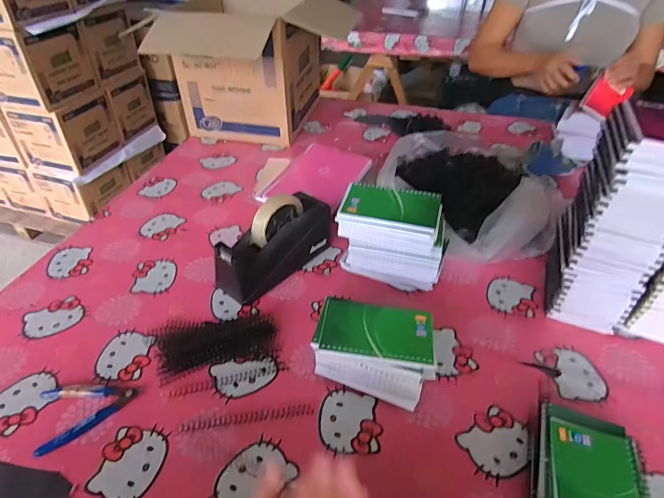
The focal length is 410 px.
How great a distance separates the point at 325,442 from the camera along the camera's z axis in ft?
1.573

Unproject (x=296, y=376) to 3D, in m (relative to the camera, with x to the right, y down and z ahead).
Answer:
(-0.047, 0.169, 0.546)

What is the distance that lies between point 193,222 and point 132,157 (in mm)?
1683

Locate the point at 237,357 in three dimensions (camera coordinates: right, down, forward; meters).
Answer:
(-0.130, 0.148, 0.561)

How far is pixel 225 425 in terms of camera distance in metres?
0.492

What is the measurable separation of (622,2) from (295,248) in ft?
3.560

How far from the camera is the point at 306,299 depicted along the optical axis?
2.151 ft

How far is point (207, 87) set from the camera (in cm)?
102.5

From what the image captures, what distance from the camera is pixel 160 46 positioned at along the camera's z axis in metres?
0.938

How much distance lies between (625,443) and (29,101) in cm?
224.9

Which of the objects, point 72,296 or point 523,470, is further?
point 72,296

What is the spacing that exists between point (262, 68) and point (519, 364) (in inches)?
31.86

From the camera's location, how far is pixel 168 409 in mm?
503

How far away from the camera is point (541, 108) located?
119.7 centimetres

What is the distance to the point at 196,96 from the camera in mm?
1046

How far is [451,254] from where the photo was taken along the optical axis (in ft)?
2.213

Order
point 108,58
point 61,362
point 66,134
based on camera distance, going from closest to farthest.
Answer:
point 61,362 → point 66,134 → point 108,58

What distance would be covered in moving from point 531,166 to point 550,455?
690mm

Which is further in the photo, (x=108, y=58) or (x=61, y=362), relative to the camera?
(x=108, y=58)

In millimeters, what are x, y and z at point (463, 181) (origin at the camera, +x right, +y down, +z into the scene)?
(240, -123, 764)

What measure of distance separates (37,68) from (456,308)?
192.7 centimetres

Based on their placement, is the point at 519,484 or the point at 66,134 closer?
the point at 519,484

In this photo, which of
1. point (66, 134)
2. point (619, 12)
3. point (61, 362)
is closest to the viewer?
point (61, 362)
